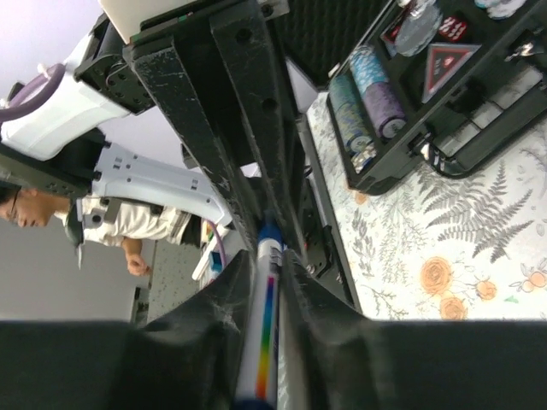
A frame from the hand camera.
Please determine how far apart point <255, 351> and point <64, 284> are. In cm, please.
Straight line: 247 cm.
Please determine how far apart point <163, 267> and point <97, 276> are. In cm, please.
Straight line: 42 cm.
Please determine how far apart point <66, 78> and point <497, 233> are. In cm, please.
Straight line: 40 cm.
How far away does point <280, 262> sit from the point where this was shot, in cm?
Around 14 cm.
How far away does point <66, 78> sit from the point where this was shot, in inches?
It's about 12 in away.
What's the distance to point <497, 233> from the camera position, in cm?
Close to 34 cm.
